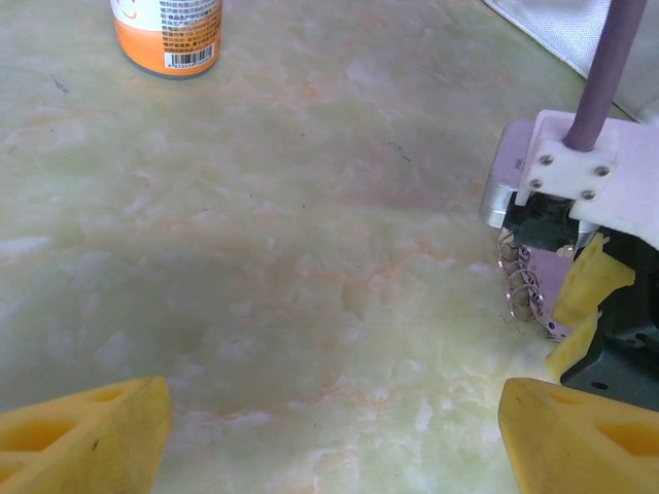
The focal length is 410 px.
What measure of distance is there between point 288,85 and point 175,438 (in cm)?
19.9

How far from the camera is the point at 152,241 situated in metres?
0.19

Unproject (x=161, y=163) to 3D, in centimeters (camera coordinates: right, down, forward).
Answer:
(-8.5, -4.2, 20.3)

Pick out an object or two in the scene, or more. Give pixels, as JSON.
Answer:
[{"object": "keyring", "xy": [527, 282]}]

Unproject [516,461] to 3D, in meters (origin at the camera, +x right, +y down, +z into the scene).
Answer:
(0.041, 0.047, 0.088)

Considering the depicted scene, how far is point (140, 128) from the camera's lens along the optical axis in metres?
0.21

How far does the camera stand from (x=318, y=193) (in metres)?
0.22

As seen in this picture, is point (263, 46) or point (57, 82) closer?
point (57, 82)

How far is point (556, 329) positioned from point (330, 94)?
197 mm

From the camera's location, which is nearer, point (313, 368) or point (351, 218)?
point (313, 368)

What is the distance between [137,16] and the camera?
18.7 cm

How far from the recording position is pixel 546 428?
7.6 centimetres

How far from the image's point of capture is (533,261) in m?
0.25

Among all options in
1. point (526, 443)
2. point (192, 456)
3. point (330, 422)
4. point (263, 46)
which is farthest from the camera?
point (263, 46)

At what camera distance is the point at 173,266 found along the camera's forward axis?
186 millimetres

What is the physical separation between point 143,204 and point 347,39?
0.18 meters

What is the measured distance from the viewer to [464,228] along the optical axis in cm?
24.7

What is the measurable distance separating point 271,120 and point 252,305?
0.11m
